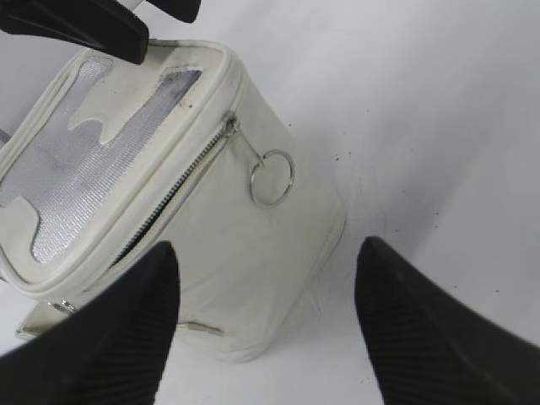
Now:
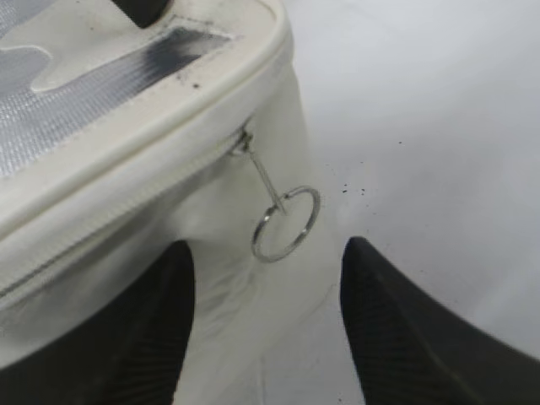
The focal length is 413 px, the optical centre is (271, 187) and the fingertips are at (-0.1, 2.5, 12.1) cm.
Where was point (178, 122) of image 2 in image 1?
[186, 127]
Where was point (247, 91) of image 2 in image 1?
[218, 97]
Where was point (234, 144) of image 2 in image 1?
[224, 129]
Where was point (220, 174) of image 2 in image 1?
[220, 150]
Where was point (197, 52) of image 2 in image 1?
[185, 86]
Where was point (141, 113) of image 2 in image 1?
[167, 131]
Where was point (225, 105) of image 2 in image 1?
[208, 109]
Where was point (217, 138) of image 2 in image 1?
[209, 129]
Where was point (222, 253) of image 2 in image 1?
[238, 207]
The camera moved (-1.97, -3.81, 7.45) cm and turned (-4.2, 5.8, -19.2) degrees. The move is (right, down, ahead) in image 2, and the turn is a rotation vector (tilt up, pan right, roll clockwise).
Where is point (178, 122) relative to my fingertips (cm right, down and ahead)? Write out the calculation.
In image 1: (186, 127)
Lens distortion: small
With the camera's turn undone = (186, 127) rotated by (4.2, -5.8, 19.2) degrees = (171, 62)
Disparity in y = 62 - 122 = -60 px
Pixels from centre = 62 - 187 = -125 px
Depth = (focal length * move down - pixels from centre * move ahead) / disparity = (413 * (-3.81) - (-125) * 7.45) / (-60) = (-1573.53 - (-931.25)) / (-60) = -642.28 / (-60) = 10.7 cm
Right of the camera = (x - centre x) * depth / focal length = (178 - 271) * 10.7 / 413 = -2.4 cm
Down from the camera = (y - centre y) * depth / focal length = (122 - 187) * 10.7 / 413 = -1.7 cm
From the fingertips = (right, down, depth) - fingertips = (-2.4, -1.7, 10.7) - (-0.1, 2.5, 12.1) = (-2.3, -4.2, -1.4) cm
Would the fingertips close on that exact spot? no
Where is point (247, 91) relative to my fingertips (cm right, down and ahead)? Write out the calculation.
In image 1: (218, 97)
Lens distortion: small
With the camera's turn undone = (218, 97) rotated by (4.2, -5.8, 19.2) degrees = (213, 44)
Disparity in y = 44 - 91 = -47 px
Pixels from centre = 44 - 187 = -143 px
Depth = (focal length * move down - pixels from centre * move ahead) / disparity = (413 * (-3.81) - (-143) * 7.45) / (-47) = (-1573.53 - (-1065.35)) / (-47) = -508.18 / (-47) = 10.8 cm
Right of the camera = (x - centre x) * depth / focal length = (247 - 271) * 10.8 / 413 = -0.6 cm
Down from the camera = (y - centre y) * depth / focal length = (91 - 187) * 10.8 / 413 = -2.5 cm
From the fingertips = (right, down, depth) - fingertips = (-0.6, -2.5, 10.8) - (-0.1, 2.5, 12.1) = (-0.5, -5.0, -1.3) cm
Would the fingertips close on that exact spot? no
